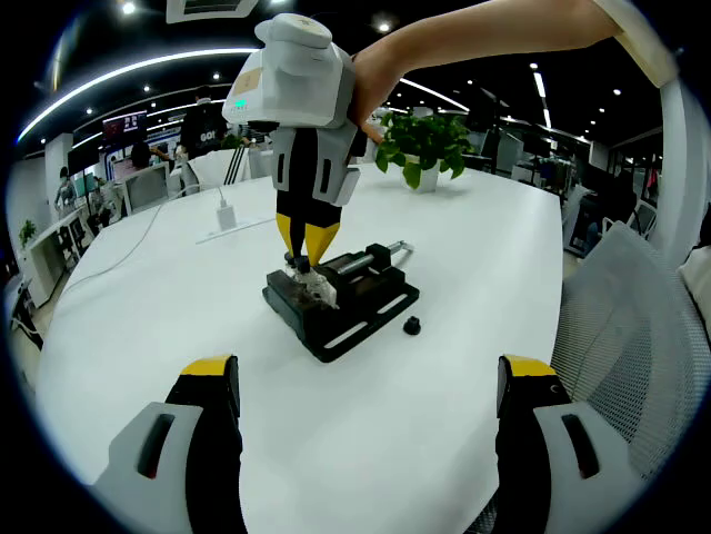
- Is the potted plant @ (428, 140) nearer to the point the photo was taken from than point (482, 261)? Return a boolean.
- false
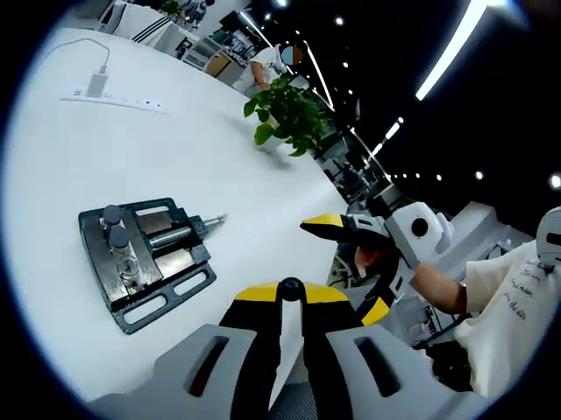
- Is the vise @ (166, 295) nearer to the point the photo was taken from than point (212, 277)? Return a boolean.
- true
